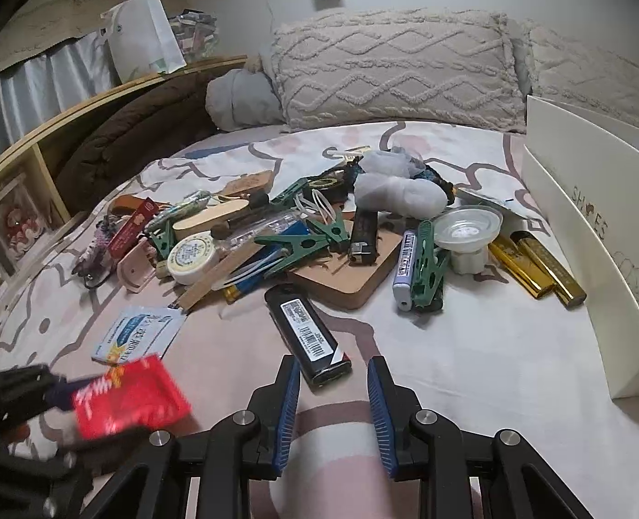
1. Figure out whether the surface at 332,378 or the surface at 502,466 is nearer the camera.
surface at 502,466
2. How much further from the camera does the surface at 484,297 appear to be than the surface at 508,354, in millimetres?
36
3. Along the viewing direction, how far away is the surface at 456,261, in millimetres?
177
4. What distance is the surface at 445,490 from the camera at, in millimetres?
43
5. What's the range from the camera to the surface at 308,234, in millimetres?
208
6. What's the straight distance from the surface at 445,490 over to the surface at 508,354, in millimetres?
110
